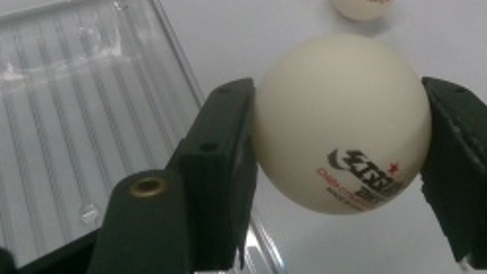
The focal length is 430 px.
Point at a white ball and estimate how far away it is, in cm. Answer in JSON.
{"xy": [340, 113], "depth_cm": 6.7}
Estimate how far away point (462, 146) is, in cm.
7.4
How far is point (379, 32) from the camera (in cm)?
26.3
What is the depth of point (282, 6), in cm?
26.2
